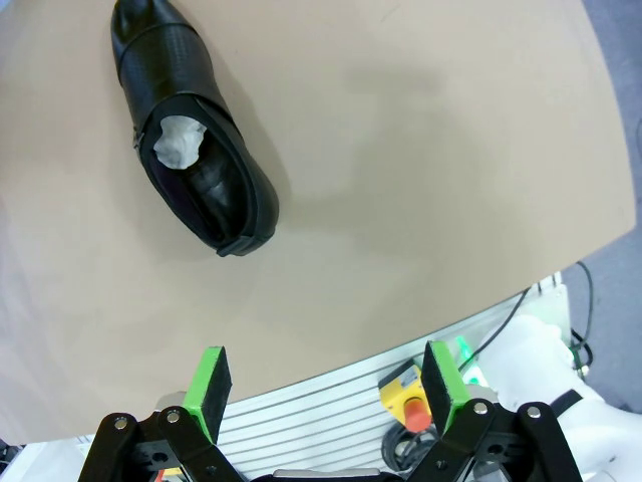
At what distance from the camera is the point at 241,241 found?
0.248 metres

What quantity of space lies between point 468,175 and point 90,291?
42.9 cm

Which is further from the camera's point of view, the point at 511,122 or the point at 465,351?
the point at 465,351

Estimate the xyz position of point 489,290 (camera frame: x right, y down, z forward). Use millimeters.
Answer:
(181, 45, 363)

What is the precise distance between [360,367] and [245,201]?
38.3cm

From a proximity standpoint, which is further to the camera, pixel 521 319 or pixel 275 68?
pixel 521 319

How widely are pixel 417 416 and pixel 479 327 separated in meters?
0.166

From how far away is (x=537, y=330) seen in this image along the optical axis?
1.565ft

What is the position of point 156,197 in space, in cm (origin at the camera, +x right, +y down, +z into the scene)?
(-16.1, -5.1, 33.2)

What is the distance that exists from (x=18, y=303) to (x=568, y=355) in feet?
2.561

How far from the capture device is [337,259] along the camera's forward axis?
13.87 inches

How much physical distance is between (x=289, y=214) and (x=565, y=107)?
310 millimetres

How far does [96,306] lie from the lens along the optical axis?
1.216ft

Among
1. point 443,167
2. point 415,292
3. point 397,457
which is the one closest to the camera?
point 443,167

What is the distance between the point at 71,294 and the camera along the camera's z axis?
0.367 m

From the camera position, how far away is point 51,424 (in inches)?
17.45

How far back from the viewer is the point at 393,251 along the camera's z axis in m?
0.350

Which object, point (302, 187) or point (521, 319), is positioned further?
point (521, 319)

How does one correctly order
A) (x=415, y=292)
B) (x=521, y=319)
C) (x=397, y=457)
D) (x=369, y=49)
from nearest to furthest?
(x=369, y=49), (x=415, y=292), (x=521, y=319), (x=397, y=457)

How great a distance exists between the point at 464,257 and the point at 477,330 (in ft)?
0.739

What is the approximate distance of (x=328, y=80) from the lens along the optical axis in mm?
301

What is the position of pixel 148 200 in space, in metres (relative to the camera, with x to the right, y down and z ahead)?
(-0.171, -0.049, 0.333)

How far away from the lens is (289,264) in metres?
0.354
